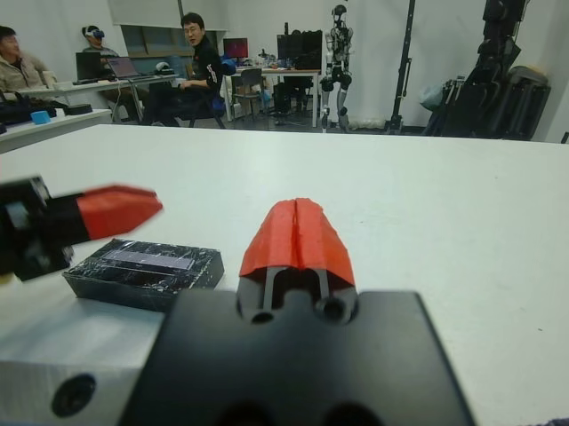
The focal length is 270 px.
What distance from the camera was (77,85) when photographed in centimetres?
232.5

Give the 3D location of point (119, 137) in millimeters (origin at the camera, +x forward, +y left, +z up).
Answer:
(678, 445, 239)

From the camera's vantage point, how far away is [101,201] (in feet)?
0.610

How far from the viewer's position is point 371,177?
0.418 meters

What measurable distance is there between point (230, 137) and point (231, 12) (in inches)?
159.78

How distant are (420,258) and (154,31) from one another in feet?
15.149

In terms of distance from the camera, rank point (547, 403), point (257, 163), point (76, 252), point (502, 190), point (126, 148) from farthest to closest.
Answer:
point (126, 148) → point (257, 163) → point (502, 190) → point (76, 252) → point (547, 403)

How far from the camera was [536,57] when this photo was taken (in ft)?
8.240

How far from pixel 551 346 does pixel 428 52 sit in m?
3.512

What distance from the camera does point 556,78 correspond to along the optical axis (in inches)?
89.42

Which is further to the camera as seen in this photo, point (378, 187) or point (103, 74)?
point (103, 74)

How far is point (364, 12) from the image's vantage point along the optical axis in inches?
109.86

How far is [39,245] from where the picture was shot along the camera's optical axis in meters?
0.172

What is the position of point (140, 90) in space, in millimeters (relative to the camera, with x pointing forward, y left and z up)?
(2853, 1646, 1506)

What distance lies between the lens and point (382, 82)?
305.3 centimetres

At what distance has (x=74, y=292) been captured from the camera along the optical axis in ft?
0.749

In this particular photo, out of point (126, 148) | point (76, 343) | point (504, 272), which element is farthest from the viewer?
point (126, 148)

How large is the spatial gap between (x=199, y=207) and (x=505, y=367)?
13.45 inches

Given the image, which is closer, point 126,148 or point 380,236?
point 380,236

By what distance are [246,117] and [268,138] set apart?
3.482m

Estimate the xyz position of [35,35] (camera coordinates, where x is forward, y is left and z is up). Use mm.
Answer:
(2335, 2406, 1813)

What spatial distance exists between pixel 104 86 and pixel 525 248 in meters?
3.077

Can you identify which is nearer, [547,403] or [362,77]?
[547,403]
